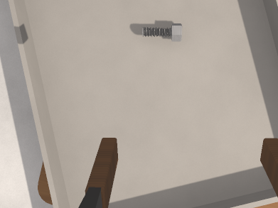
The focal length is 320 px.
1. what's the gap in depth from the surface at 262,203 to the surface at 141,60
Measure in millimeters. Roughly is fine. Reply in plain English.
Estimated 37 mm.
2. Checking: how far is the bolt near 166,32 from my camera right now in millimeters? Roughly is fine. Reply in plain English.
246 mm from the camera.
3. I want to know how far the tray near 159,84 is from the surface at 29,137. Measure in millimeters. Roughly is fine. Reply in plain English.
The distance is about 113 mm.
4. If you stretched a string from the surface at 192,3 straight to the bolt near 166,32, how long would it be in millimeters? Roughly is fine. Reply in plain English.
They're about 35 mm apart.
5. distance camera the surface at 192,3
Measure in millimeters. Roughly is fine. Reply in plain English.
That's 256 mm.
